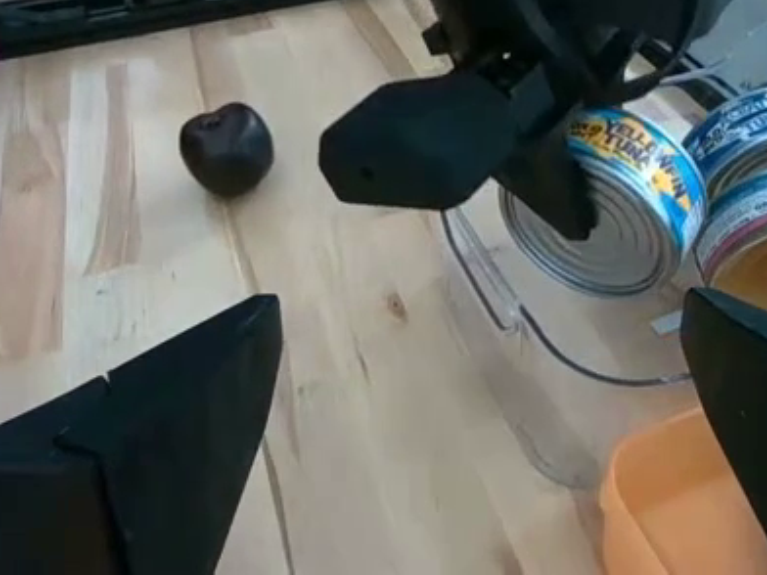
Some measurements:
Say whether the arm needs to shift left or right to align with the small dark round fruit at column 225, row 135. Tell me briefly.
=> The small dark round fruit at column 225, row 135? left.
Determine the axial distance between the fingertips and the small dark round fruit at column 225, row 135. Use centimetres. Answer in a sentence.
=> It's 27.9cm.
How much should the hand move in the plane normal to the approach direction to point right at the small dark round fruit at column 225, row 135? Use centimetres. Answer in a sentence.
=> It's 13.8cm to the left and 3.2cm down in the gripper's frame.
